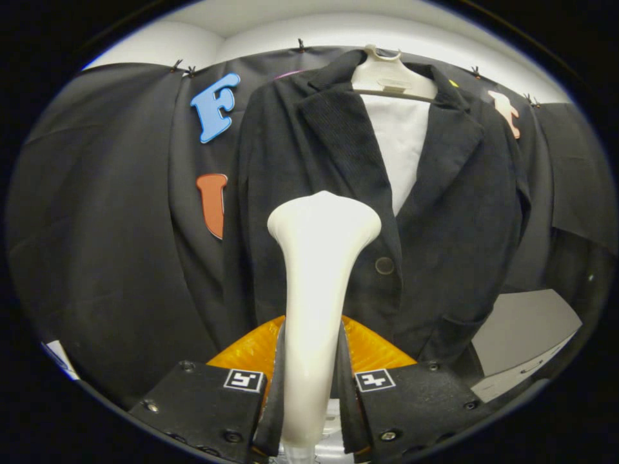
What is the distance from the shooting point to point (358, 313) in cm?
23.4

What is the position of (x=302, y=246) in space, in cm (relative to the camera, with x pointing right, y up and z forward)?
(-0.4, -1.0, 13.0)

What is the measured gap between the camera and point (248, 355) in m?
0.08

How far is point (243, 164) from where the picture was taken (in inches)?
9.59

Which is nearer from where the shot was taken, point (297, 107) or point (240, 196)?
point (297, 107)

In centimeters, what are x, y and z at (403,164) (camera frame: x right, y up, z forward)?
(10.4, 8.6, 20.2)

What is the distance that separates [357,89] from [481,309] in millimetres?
400

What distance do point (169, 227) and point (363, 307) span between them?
2.716 ft

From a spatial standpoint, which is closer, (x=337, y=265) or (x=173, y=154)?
(x=337, y=265)

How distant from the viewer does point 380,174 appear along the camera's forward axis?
0.675 feet

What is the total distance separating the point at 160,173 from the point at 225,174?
311 millimetres

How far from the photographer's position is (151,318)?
1.846 feet

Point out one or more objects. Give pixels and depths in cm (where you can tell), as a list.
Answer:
- jacket (444, 212): 19.8 cm
- white shirt (402, 142): 19.9 cm
- garment steamer (315, 283): 11.8 cm
- pale hanger (389, 77)

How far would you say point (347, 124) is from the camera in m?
0.20

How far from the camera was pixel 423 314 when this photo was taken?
8.83 inches

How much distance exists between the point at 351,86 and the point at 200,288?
0.97 metres

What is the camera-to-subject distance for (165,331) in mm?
606

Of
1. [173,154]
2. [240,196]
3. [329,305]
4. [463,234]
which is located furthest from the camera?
[173,154]
